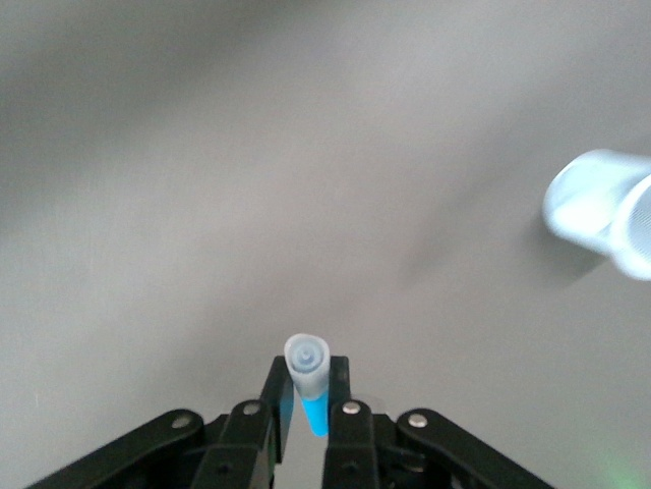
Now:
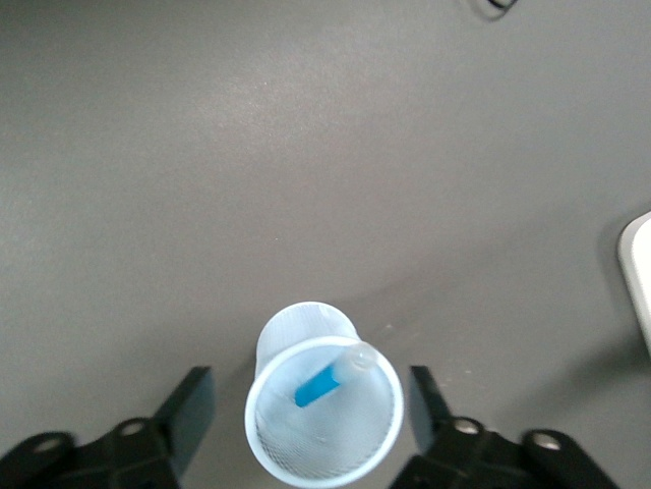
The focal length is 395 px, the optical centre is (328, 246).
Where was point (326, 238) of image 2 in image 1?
[609, 93]
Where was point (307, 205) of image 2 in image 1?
[594, 65]
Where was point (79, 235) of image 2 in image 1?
[421, 123]
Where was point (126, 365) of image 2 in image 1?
[459, 219]
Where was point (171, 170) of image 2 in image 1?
[485, 54]
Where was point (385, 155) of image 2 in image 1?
out of view
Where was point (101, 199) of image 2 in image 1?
[434, 89]
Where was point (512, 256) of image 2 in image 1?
out of view
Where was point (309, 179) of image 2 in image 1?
[597, 40]
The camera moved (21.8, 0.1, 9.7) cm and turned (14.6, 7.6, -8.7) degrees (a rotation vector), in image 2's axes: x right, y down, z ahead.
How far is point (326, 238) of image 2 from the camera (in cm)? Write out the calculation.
Match in image 1: (609, 93)
Lens distortion: small
Corrected for the turn = (609, 93) rotated by (-14.6, -7.6, 8.7) degrees = (536, 242)
Shift in x = 536 - 326 = 210 px
Pixels from centre = 536 - 328 = 208 px
Depth = (focal length * move right - pixels from centre * move ahead) / shift = (395 * 21.8 - 208 * 9.7) / 210 = (8611 - 2017.6) / 210 = 6593.4 / 210 = 31.4 cm
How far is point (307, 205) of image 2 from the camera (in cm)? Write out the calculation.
Match in image 1: (594, 65)
Lens distortion: small
Corrected for the turn = (594, 65) rotated by (-14.6, -7.6, 8.7) degrees = (524, 217)
Shift in x = 524 - 307 = 217 px
Pixels from centre = 524 - 328 = 196 px
Depth = (focal length * move right - pixels from centre * move ahead) / shift = (395 * 21.8 - 196 * 9.7) / 217 = (8611 - 1901.2) / 217 = 6709.8 / 217 = 30.9 cm
